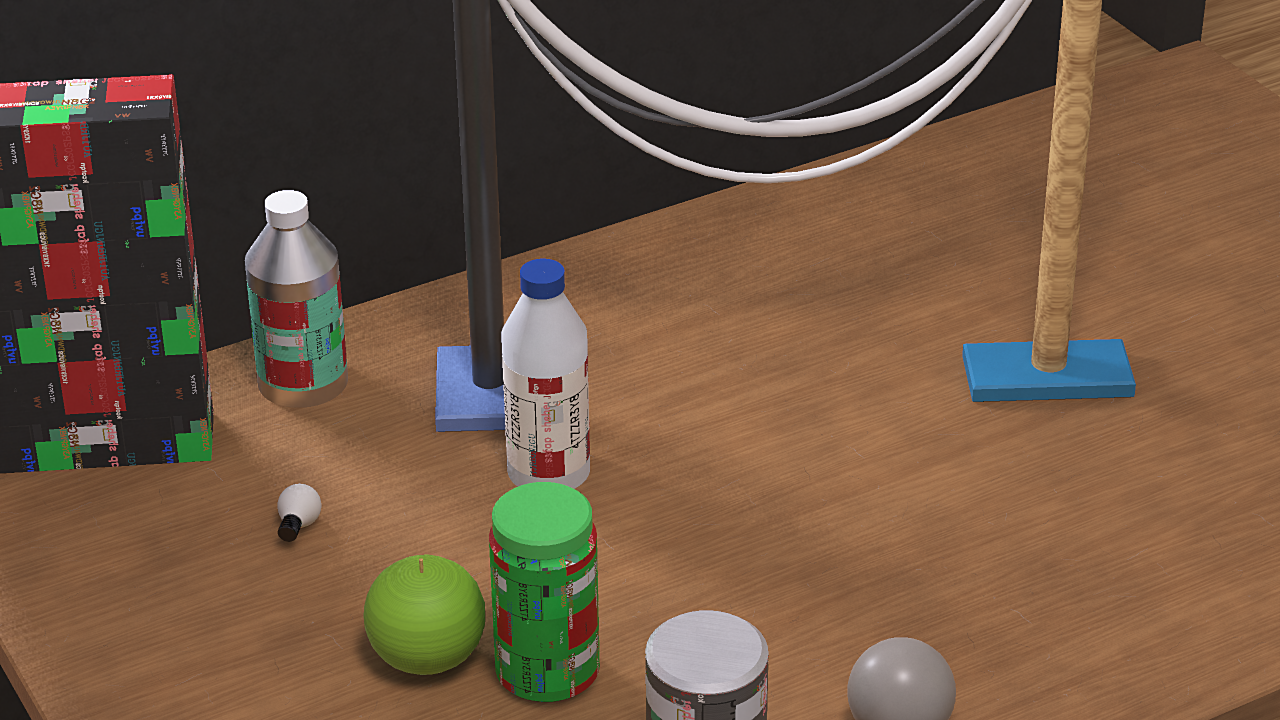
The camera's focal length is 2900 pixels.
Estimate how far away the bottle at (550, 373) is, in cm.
200.2
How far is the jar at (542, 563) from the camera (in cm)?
190.7
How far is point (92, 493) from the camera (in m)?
2.044
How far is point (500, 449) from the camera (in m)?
2.081
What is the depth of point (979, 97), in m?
2.691
